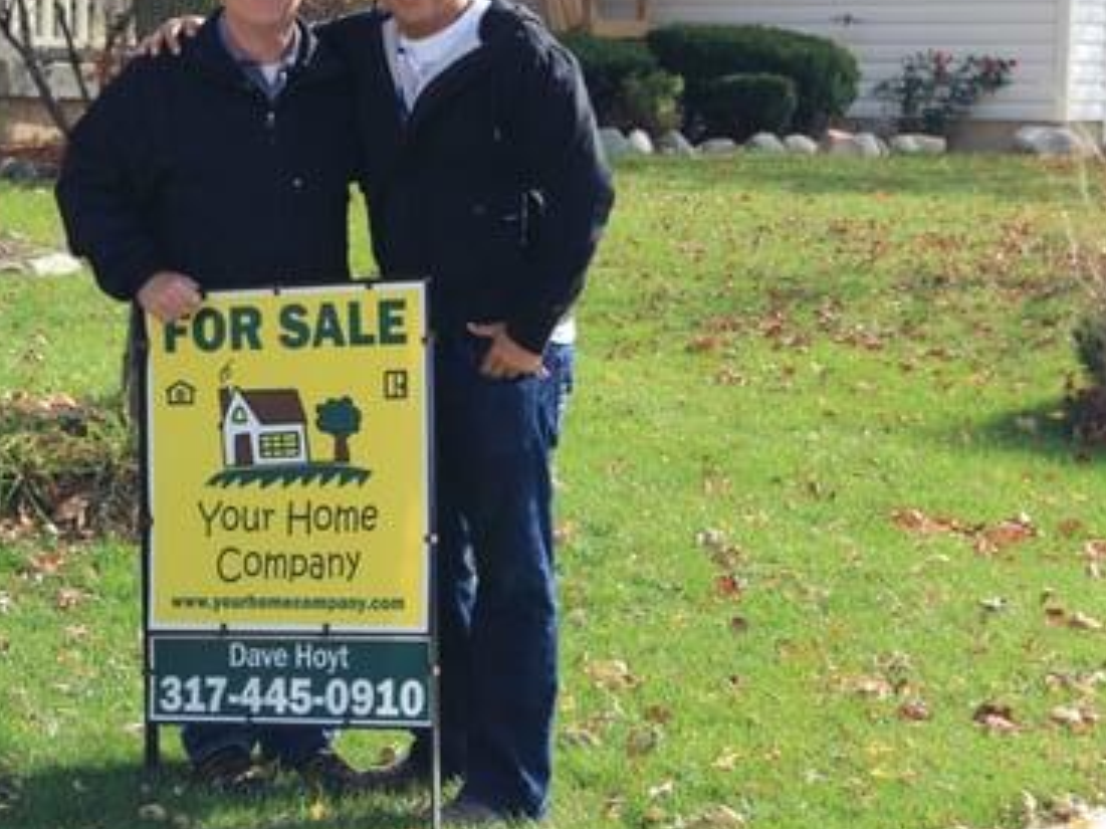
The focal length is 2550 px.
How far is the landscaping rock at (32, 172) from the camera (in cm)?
1631.2
